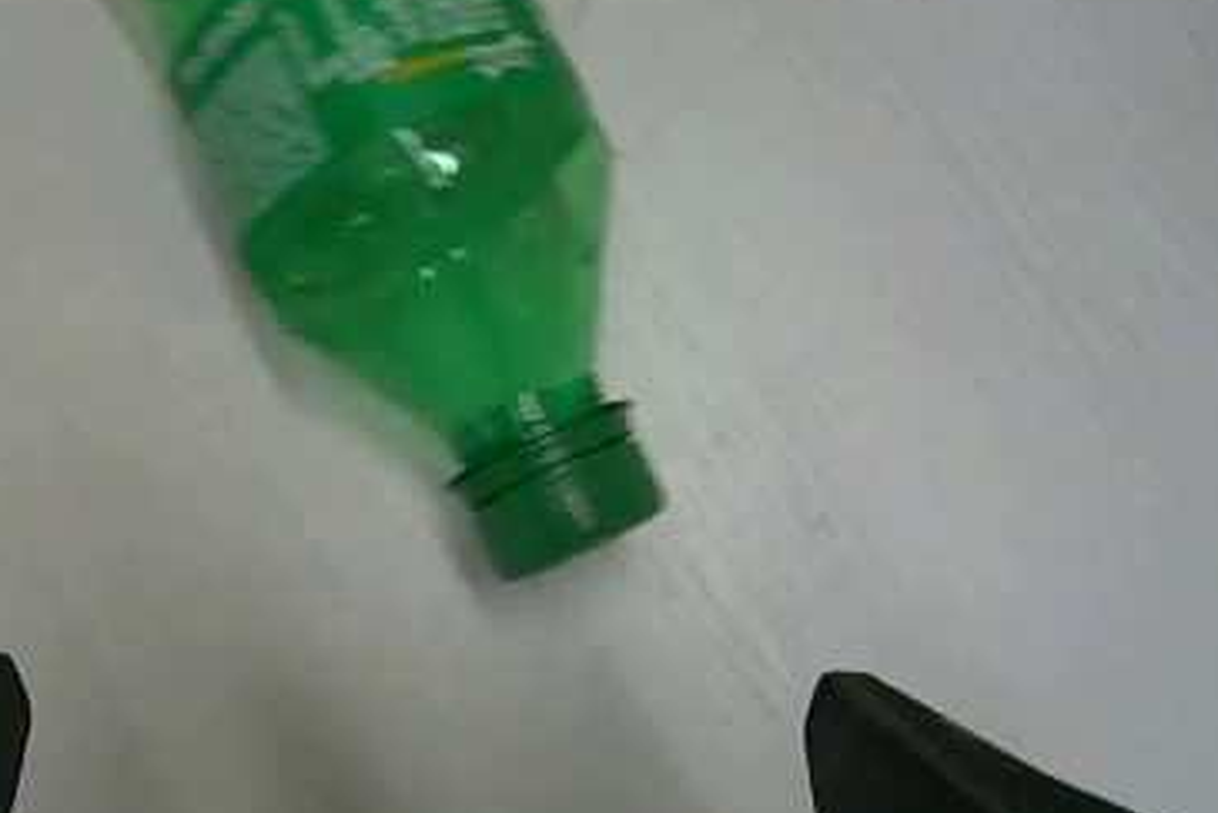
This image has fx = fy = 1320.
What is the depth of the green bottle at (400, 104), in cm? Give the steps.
Physical span ≈ 5.7 cm
Edge pixels: (209, 196), (550, 33)
Apparent span = sqrt((550 - 209)^2 + (196 - 33)^2) = 378 px
Distance from the camera = focal length * physical span / apparent span = 1320 * 5.7 / 378 = 19.9 cm
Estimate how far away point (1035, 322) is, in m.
0.24
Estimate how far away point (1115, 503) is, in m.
0.23
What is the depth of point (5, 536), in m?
0.24
